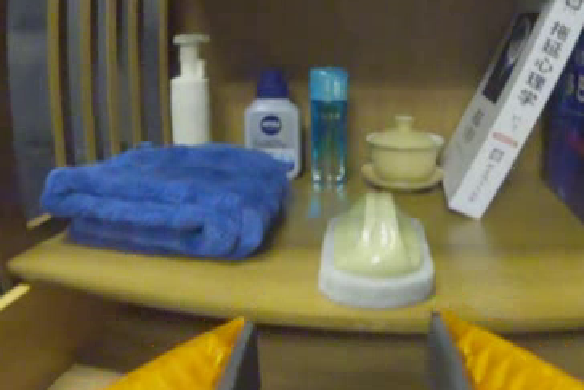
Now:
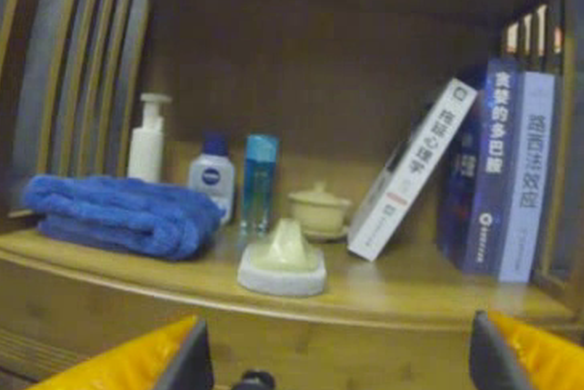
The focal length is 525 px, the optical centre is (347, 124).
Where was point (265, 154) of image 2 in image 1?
[333, 92]
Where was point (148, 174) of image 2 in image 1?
[196, 132]
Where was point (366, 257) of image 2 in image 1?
[471, 216]
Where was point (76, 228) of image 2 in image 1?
[110, 233]
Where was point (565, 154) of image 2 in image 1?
out of view
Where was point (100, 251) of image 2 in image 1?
[144, 250]
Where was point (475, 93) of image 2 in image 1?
out of view
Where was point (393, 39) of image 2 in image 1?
out of view
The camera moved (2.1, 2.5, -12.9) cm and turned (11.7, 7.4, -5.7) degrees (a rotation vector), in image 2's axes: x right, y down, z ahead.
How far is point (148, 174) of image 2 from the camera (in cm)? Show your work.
Match in image 1: (196, 132)
Lens distortion: too large to triangulate
Depth: about 66.3 cm
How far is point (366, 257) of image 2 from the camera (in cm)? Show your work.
Match in image 1: (471, 216)
Lens distortion: too large to triangulate
Depth: about 56.8 cm
